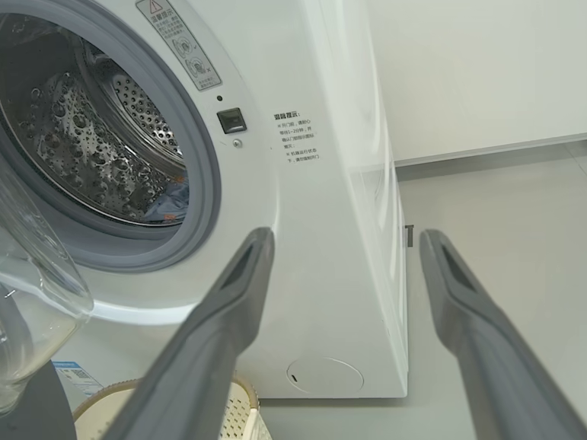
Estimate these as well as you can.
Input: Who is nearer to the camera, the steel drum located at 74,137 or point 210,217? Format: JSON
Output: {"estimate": "point 210,217"}
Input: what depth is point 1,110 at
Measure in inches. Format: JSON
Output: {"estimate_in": 17.8}
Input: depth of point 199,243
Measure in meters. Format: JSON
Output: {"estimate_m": 0.415}
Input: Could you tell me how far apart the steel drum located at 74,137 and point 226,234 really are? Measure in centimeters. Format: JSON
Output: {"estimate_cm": 41.2}
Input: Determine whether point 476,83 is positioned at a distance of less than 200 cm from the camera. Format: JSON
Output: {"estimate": true}
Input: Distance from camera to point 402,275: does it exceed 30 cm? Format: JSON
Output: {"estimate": true}
